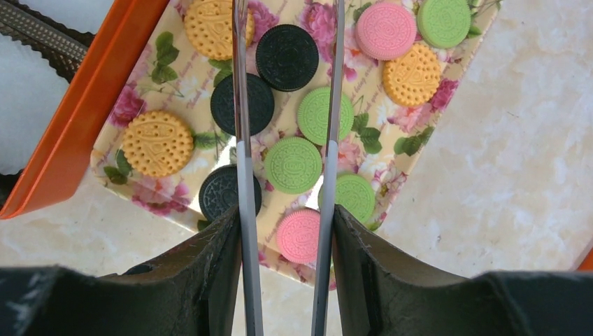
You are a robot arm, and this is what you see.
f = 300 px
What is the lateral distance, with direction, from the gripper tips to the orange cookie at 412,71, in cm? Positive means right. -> 9
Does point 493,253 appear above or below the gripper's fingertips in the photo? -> below
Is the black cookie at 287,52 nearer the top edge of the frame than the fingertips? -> yes
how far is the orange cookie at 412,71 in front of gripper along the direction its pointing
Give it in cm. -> 13
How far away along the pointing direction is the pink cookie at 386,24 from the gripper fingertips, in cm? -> 15
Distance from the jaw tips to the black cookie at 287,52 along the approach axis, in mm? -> 123
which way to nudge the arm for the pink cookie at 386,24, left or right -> right
